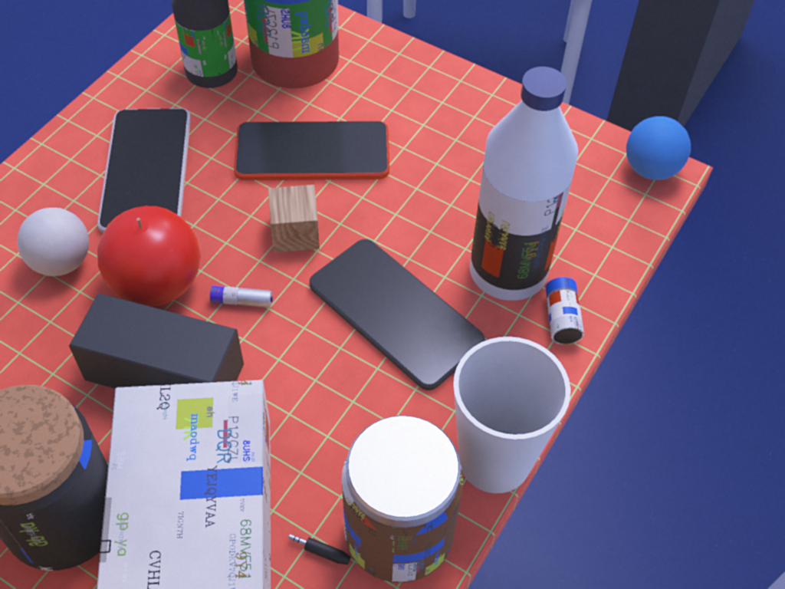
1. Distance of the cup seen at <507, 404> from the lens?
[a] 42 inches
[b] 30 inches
[b] 30 inches
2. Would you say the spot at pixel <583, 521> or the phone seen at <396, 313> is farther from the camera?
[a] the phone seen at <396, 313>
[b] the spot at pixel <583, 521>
[b] the spot at pixel <583, 521>
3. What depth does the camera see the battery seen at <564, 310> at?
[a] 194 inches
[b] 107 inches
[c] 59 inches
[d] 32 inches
[d] 32 inches
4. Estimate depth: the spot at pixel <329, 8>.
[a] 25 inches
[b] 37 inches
[b] 37 inches
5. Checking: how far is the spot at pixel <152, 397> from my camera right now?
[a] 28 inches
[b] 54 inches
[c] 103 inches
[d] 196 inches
[a] 28 inches
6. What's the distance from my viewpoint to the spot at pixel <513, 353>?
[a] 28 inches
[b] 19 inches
[a] 28 inches
